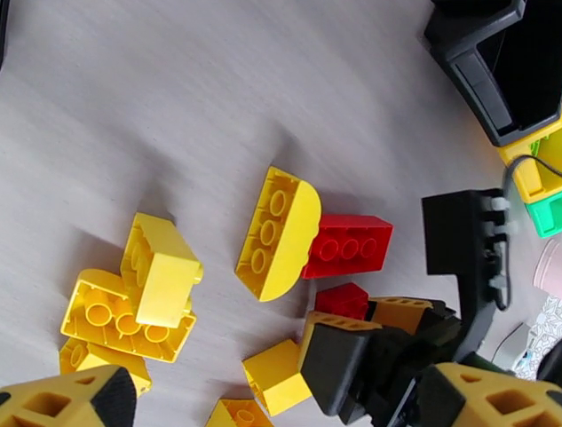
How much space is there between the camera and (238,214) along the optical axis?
0.651 feet

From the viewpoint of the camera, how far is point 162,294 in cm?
13.8

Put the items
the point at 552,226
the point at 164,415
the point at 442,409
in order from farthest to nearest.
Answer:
the point at 552,226
the point at 164,415
the point at 442,409

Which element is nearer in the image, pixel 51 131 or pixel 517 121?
pixel 51 131

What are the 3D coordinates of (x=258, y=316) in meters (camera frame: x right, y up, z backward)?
(-0.014, -0.064, -0.229)

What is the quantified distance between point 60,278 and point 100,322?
0.106 feet

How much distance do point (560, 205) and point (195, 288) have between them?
0.473 meters

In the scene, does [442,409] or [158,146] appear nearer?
[442,409]

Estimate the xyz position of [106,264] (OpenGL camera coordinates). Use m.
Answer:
(-0.086, -0.025, -0.169)

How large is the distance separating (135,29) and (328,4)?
4.22 inches

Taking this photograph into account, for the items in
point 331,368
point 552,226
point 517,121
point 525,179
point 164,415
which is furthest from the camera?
point 552,226

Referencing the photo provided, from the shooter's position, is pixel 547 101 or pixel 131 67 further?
pixel 547 101

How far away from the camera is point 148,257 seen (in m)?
0.138

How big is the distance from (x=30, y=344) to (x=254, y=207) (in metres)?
0.149

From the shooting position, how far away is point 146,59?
0.149 m

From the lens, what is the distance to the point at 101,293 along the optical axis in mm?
153

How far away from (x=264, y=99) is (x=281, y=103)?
10 mm

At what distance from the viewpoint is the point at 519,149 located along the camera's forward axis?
26.1 centimetres

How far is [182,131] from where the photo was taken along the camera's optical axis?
0.554ft

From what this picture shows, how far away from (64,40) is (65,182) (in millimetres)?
64

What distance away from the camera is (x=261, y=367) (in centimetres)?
22.7

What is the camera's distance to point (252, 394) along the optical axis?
25.1 cm

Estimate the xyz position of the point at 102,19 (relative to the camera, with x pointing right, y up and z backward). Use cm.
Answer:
(-7.7, 8.5, -13.2)
